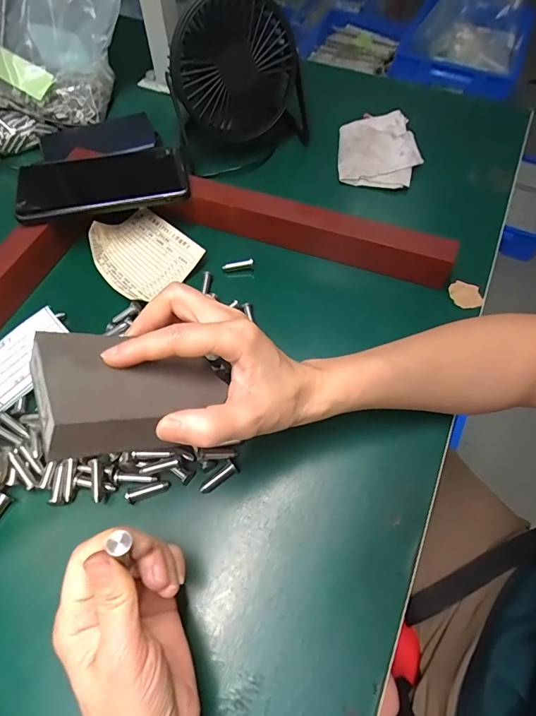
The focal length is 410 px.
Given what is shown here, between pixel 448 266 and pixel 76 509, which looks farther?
pixel 448 266

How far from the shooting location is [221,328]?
0.735ft

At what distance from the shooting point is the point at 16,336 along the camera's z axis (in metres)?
0.34

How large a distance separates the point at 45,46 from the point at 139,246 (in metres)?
0.29

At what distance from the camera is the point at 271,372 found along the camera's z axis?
23.7 cm

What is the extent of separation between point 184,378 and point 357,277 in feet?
0.74

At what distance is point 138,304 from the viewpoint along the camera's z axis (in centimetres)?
36.6

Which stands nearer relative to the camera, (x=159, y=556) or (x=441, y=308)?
(x=159, y=556)

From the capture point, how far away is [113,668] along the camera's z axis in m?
0.18

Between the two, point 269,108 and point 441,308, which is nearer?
point 441,308

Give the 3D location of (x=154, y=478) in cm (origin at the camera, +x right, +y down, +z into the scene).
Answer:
(-8.4, 8.9, 29.9)

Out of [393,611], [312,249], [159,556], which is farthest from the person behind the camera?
[312,249]

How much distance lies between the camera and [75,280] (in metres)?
0.39

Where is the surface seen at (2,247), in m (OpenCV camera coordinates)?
(-0.245, -0.102, 0.375)

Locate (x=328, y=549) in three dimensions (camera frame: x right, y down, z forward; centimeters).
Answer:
(4.1, 13.0, 27.7)

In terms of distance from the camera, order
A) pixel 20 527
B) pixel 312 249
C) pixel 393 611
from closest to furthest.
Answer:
pixel 393 611, pixel 20 527, pixel 312 249

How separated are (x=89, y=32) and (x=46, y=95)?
90 mm

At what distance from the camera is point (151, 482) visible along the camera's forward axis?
0.976 feet

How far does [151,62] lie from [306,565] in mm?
601

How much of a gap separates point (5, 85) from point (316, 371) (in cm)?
50.8

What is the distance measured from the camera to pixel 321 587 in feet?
0.87

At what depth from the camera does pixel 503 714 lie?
0.30 metres

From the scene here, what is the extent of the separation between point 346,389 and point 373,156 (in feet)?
1.03
